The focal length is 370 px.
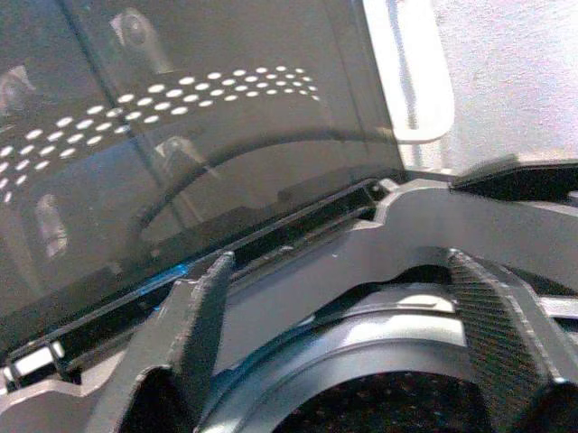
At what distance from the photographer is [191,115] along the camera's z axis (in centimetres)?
30.3

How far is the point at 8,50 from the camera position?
0.792ft

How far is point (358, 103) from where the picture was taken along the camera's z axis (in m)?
0.377

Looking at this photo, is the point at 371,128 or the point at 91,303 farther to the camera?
the point at 371,128

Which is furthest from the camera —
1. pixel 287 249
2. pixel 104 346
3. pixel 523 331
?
pixel 287 249

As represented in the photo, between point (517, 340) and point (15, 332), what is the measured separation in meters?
0.308

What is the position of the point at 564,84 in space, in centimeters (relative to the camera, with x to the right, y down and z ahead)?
(41.3, -19.9, 55.0)

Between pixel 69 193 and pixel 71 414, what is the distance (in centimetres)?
15.1

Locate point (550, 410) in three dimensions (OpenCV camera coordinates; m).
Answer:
(0.048, 0.036, 0.067)

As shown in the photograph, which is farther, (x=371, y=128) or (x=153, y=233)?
(x=371, y=128)

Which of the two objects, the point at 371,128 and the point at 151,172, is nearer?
the point at 151,172

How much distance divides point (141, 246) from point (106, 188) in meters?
0.053

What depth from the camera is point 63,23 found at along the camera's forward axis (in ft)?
0.836

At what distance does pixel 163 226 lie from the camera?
30.2 cm

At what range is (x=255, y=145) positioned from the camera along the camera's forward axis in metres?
0.332

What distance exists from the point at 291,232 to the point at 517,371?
28.3 cm

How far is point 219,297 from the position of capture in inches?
3.76

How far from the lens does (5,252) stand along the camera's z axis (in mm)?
248

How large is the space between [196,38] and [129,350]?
0.942 feet

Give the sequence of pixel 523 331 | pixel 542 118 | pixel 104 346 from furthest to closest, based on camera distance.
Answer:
pixel 542 118 > pixel 104 346 > pixel 523 331

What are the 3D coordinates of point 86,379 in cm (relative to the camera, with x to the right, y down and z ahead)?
(-14.4, 11.5, 25.5)

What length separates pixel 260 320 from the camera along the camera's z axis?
13.52 inches

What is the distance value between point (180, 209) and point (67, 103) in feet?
0.365
